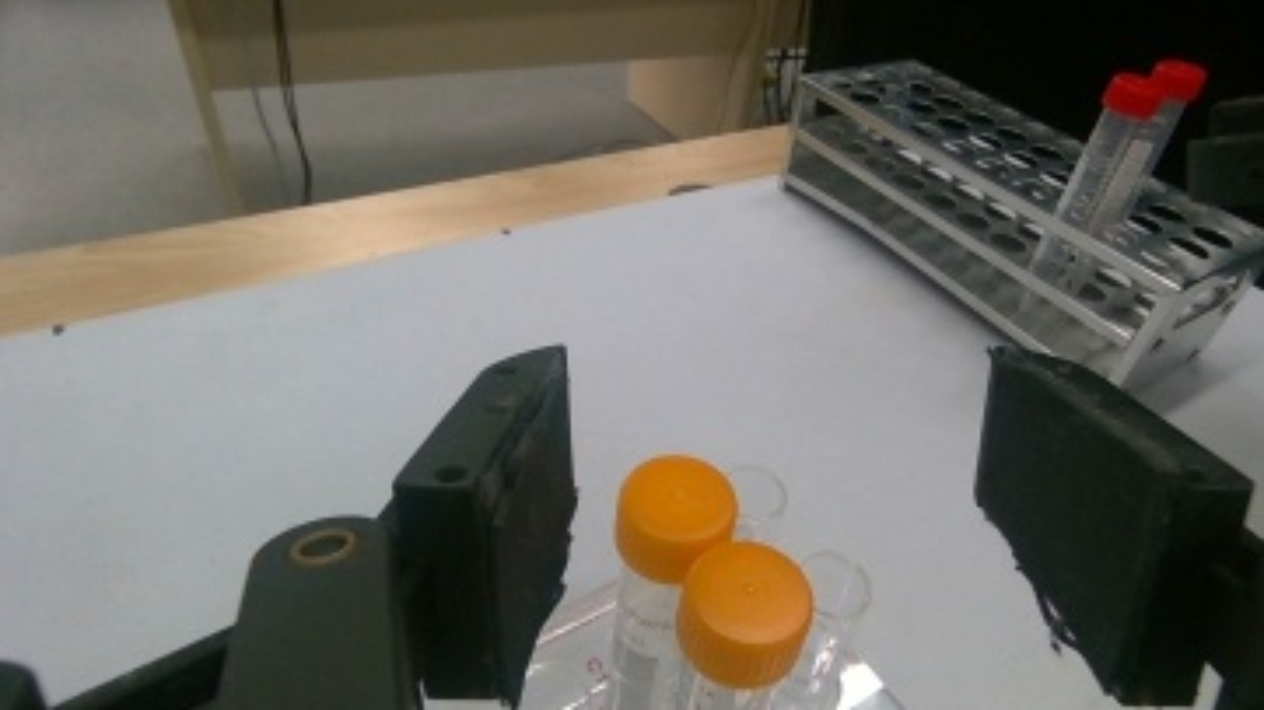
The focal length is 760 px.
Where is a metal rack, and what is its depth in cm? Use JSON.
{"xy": [1118, 323], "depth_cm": 33.9}
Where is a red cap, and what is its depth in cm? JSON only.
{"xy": [1129, 96], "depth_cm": 31.0}
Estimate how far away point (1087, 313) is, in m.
0.348
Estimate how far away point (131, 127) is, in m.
1.851
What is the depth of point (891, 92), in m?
0.453
